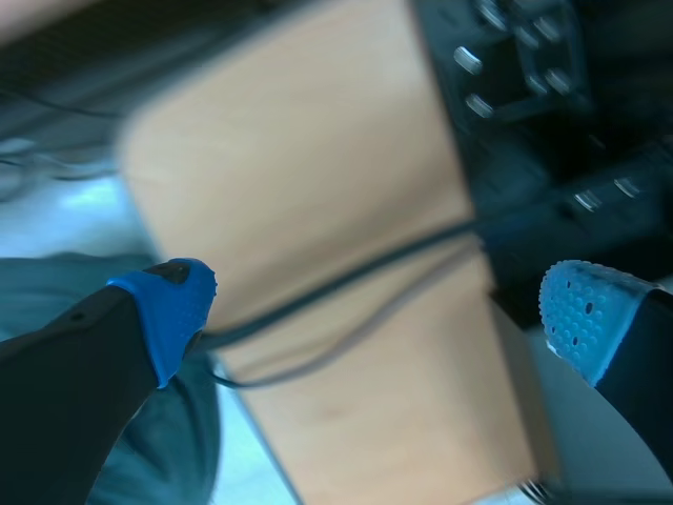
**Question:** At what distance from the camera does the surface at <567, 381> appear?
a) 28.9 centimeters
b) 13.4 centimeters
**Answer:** a

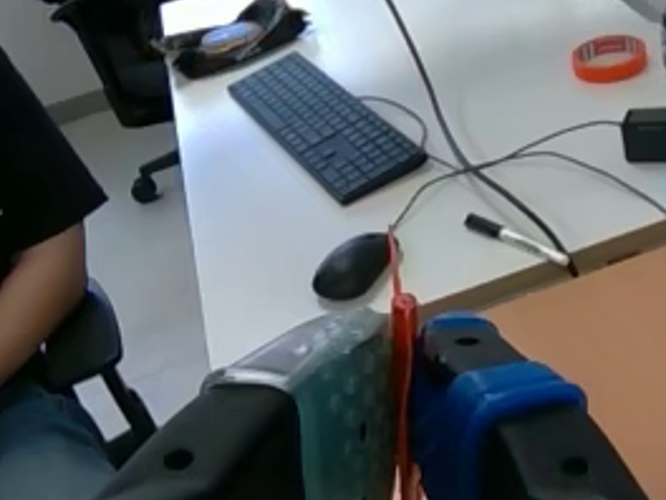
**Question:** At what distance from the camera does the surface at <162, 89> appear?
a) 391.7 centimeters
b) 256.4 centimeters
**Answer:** b

